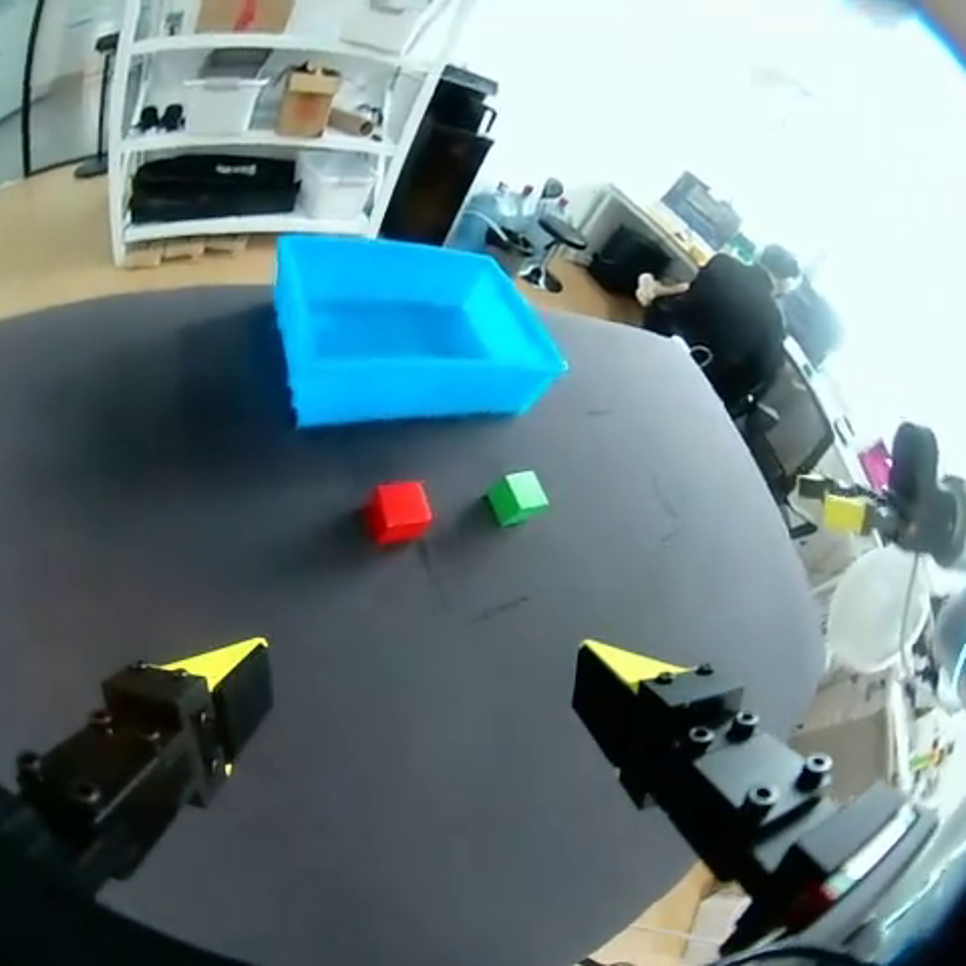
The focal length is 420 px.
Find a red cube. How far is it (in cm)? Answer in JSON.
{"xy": [399, 510], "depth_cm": 26.6}
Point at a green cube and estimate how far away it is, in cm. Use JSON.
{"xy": [518, 498], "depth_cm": 30.3}
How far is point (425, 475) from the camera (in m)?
0.32
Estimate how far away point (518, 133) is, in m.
1.53
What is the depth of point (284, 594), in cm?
24.2
